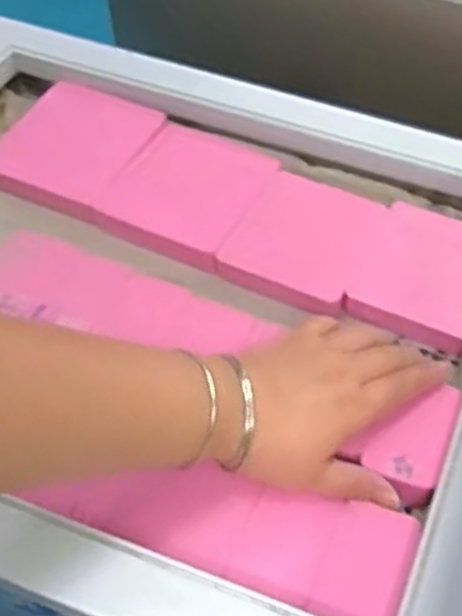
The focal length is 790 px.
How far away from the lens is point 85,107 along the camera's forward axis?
63.8cm

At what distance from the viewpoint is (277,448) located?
1.381 feet

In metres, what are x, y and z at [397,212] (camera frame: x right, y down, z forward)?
(0.122, -0.070, 0.566)

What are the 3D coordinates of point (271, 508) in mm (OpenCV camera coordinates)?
(23, 109, 433)

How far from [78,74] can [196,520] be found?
1.295 ft

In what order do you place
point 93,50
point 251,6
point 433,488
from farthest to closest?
1. point 251,6
2. point 93,50
3. point 433,488

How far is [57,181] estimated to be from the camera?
0.594 m

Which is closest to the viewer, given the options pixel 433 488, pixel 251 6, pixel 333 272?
pixel 433 488

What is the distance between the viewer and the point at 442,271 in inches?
20.71

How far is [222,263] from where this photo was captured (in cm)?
54.7

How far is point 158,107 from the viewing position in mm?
639

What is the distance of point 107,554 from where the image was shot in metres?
0.398

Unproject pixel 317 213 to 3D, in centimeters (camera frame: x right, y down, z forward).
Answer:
(6.3, -6.9, 56.8)

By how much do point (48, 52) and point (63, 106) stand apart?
2.51 inches

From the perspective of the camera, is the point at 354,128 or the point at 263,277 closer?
the point at 263,277

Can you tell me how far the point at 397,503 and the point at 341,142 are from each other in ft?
0.932

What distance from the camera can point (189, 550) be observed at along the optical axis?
0.429 metres

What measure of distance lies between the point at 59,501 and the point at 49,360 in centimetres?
13.1

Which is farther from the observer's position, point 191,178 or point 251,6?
point 251,6

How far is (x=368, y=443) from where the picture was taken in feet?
1.478

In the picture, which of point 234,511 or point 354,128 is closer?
point 234,511

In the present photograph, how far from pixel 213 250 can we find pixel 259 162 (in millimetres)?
99

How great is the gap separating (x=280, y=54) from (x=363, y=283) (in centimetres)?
35.1
